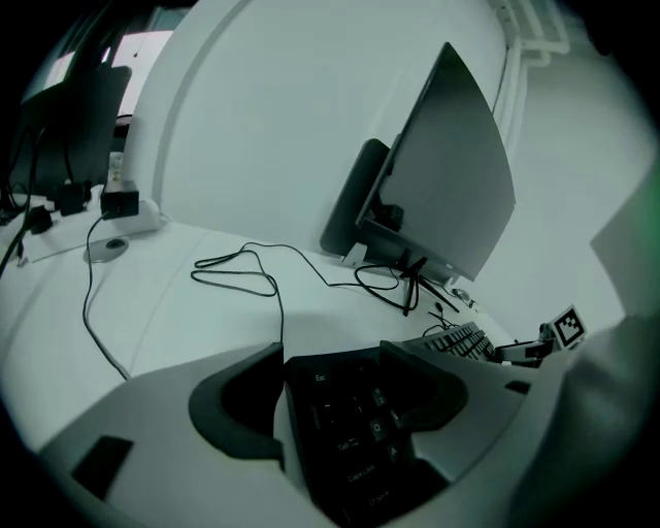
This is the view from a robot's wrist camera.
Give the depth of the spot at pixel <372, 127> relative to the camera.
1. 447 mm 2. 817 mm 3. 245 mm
3
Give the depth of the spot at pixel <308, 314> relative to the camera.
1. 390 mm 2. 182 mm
2
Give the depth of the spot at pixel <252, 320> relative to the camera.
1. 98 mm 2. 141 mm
2
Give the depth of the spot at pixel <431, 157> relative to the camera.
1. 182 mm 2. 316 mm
1
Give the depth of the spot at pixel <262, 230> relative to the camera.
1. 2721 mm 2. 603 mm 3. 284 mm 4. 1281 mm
3
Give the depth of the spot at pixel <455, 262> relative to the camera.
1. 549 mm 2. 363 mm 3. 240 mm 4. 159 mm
2
